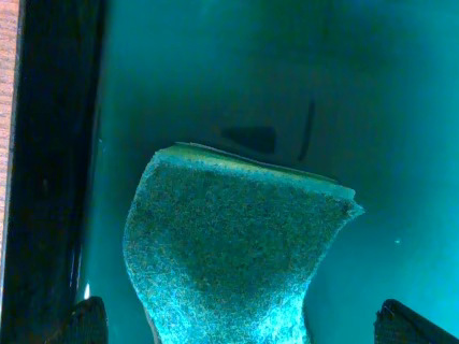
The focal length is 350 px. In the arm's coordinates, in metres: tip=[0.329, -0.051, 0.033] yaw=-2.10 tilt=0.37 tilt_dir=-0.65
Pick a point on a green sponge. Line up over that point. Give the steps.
Green sponge: pixel (230, 268)
Going straight down, the gripper lands at: (237, 298)
Gap right in the image: about -0.002 m
Gap up in the image: about 0.009 m
Image right, in the arm's axes = (cos(yaw), sin(yaw)) = (cos(-2.10), sin(-2.10)) = (-0.505, -0.863)
Image up, in the arm's axes = (-sin(yaw), cos(yaw)) = (0.863, -0.505)
Move = gap right * image right + gap up * image up = -0.002 * (-0.505, -0.863) + 0.009 * (0.863, -0.505) = (0.009, -0.003) m
New position = tip + move = (0.329, -0.051) + (0.009, -0.003) = (0.338, -0.054) m
Length of the move = sqrt(0.009^2 + (-0.003)^2) = 0.009 m
Lined up before the move (within 0.02 m)? 0.009 < 0.02, so yes
